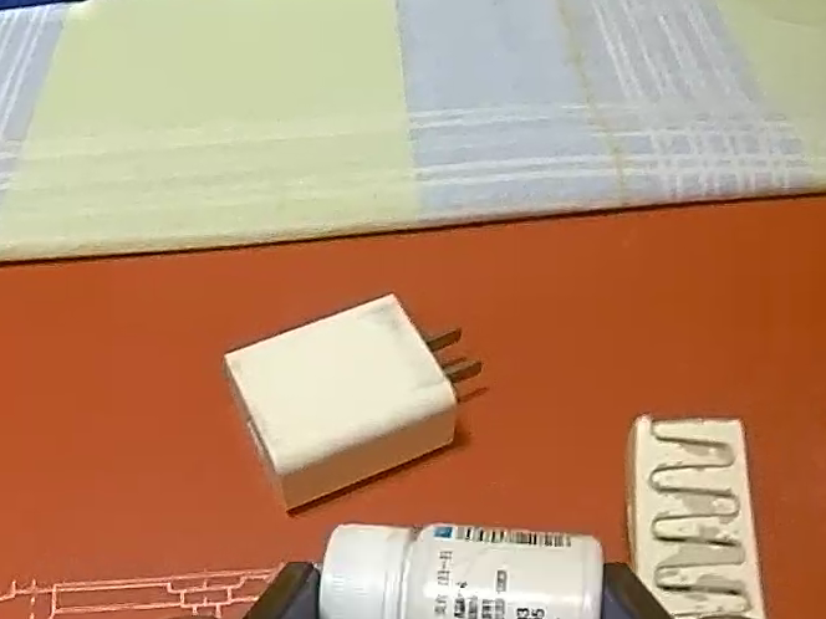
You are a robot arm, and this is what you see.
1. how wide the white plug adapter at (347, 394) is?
approx. 2.1 inches
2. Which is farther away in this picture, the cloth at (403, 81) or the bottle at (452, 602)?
the cloth
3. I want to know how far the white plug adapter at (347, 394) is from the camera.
approx. 9.4 inches
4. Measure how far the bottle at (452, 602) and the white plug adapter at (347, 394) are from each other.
approx. 4.1 inches
